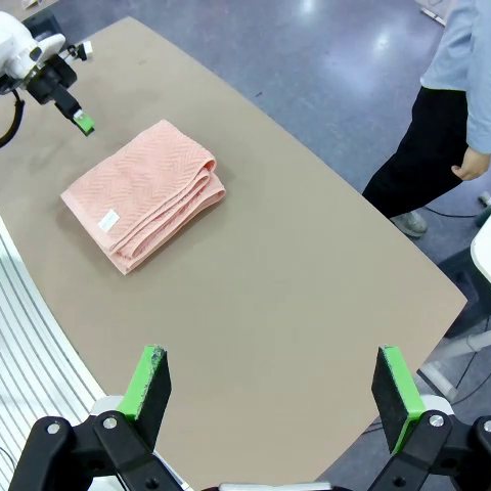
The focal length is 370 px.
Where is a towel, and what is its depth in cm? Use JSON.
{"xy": [132, 202], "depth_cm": 62.7}
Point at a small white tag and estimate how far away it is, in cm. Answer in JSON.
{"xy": [107, 222], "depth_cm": 61.3}
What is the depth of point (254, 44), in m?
2.145
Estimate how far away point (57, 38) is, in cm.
52.5
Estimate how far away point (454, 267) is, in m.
1.282
